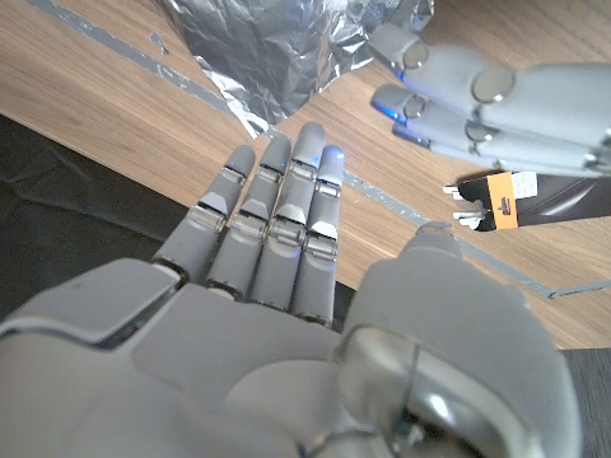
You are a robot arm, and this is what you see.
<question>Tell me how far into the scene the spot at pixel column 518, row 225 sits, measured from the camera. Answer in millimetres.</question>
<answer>346 mm</answer>
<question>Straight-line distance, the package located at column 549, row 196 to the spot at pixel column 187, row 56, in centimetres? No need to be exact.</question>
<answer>38 cm</answer>
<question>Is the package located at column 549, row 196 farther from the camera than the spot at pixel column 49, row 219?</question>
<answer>no</answer>
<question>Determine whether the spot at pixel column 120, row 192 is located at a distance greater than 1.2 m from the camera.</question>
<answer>no</answer>
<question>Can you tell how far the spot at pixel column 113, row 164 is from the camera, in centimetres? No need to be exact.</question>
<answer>48 cm</answer>
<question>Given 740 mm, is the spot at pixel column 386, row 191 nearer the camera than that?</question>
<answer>yes</answer>
